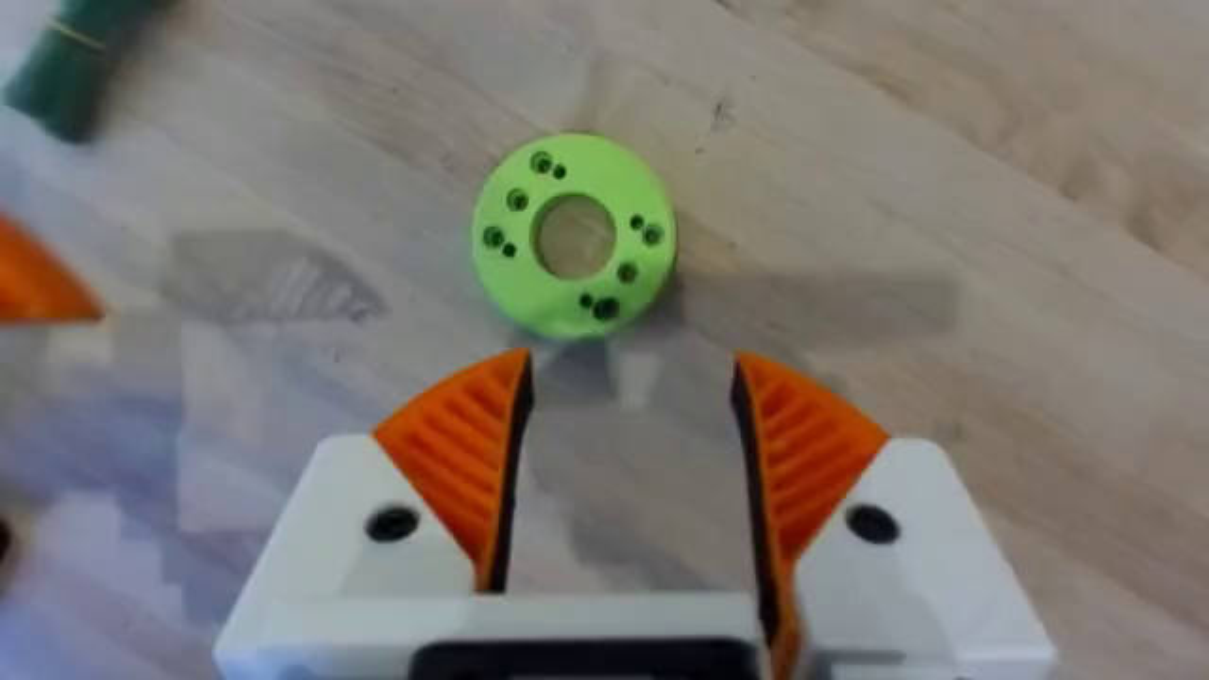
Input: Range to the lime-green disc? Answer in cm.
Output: 29.8 centimetres.
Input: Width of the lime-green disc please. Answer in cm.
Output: 8.7 centimetres.
